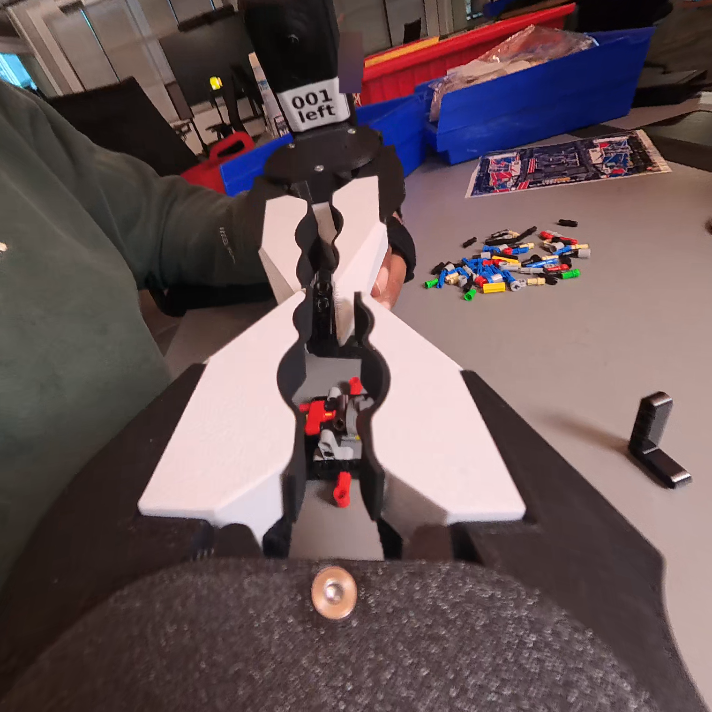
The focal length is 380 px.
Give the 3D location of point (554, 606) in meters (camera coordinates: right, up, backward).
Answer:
(0.025, -0.032, -0.053)

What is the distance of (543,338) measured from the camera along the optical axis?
10.25 inches

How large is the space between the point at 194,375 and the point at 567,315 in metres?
0.262

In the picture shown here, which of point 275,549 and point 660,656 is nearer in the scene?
point 660,656

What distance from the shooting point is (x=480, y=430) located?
0.265 ft

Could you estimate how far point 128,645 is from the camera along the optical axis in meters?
0.046

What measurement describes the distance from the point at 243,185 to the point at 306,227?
1.469 ft

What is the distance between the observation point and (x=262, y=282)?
39.5 centimetres

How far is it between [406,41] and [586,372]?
4947 millimetres

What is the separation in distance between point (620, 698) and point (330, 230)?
0.219 m

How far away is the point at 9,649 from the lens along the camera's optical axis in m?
0.048

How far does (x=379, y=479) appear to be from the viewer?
0.242 feet

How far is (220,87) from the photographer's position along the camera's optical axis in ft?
14.244

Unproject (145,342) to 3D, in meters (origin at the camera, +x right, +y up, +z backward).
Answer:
(-0.167, 0.013, -0.289)

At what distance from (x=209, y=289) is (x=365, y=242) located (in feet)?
0.977

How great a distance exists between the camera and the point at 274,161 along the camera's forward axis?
0.222 m

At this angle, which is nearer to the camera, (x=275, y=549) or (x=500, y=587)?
(x=500, y=587)

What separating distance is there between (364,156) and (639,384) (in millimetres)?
198

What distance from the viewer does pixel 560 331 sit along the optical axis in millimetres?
262

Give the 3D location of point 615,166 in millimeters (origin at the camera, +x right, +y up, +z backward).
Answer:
(297, 222, -435)
